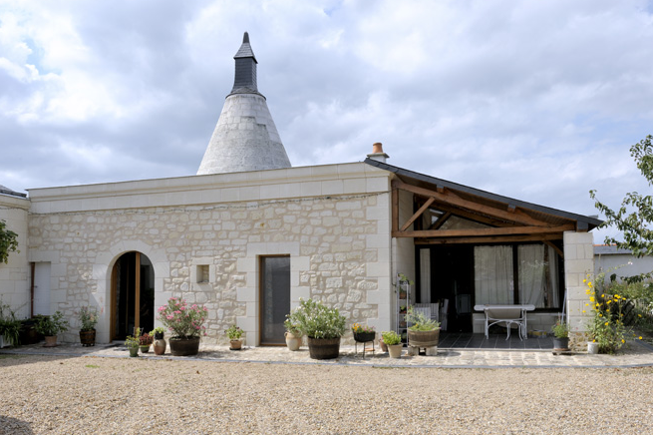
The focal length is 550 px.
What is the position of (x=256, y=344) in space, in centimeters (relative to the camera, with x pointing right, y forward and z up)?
(-118, 937, -215)

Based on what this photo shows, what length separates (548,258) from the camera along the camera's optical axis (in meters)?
10.7

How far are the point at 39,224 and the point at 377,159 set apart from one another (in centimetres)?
673

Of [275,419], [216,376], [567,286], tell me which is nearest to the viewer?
[275,419]

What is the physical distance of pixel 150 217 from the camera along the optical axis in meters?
10.1

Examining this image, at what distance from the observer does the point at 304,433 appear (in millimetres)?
4400

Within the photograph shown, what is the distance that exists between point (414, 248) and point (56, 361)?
668 centimetres

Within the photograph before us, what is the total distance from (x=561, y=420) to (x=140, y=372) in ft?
17.0

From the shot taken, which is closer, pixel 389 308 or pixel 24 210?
pixel 389 308

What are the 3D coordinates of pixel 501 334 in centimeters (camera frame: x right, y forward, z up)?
(330, 1039, -220)

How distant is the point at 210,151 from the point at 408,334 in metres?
7.52

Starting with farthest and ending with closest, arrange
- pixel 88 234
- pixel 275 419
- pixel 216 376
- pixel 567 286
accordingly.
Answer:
1. pixel 88 234
2. pixel 567 286
3. pixel 216 376
4. pixel 275 419

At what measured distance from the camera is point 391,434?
432 centimetres

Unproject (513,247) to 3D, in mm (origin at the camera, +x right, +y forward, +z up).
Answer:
(3692, 10879, -599)

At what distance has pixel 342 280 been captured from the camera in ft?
29.4

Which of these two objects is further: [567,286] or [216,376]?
[567,286]

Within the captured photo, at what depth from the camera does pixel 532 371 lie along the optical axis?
6740 mm

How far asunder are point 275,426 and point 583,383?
11.4ft

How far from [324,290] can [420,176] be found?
7.92 feet

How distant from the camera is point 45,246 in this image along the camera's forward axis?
10694 mm

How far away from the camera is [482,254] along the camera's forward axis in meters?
11.1

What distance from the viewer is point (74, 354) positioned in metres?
9.02

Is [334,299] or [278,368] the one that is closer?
[278,368]
